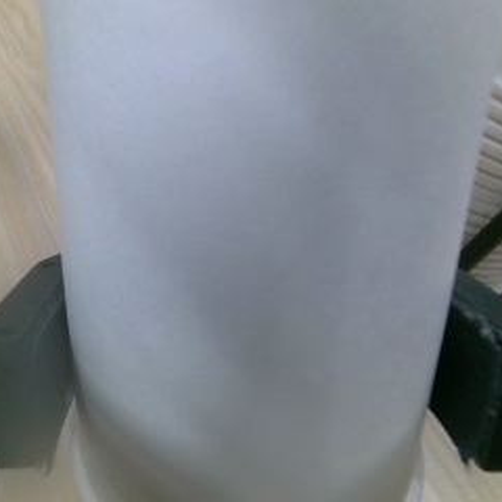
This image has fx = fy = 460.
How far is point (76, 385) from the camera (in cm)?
7.9
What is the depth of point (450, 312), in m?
0.074
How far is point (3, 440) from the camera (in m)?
0.062
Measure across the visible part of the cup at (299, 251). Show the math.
Actual size ≈ 5.6 cm
Endpoints: (63, 251), (459, 251)
Size in the image = 459 - 63 = 396 px
